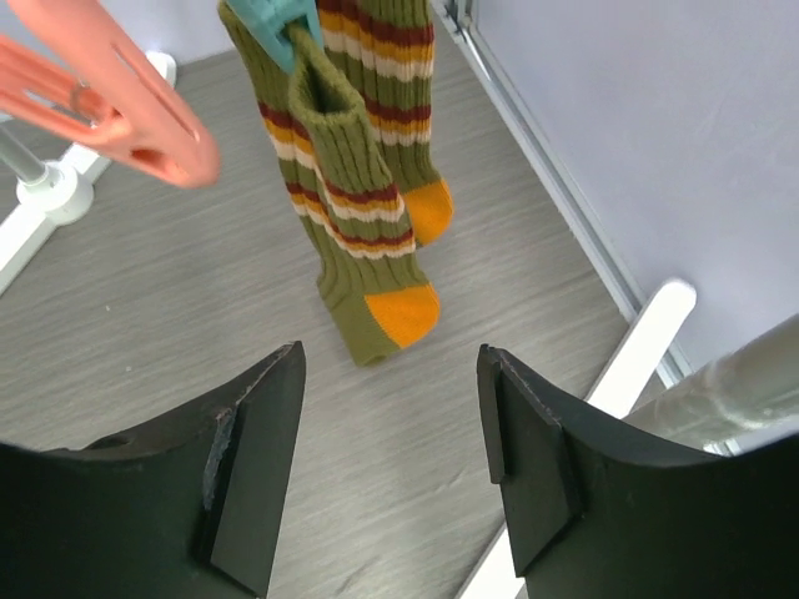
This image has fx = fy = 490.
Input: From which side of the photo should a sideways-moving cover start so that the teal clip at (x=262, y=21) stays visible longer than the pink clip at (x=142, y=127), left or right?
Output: Left
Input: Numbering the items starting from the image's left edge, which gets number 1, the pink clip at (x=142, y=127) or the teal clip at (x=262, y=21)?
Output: The pink clip
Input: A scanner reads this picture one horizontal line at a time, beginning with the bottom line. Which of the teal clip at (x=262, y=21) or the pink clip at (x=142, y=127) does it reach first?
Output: The pink clip
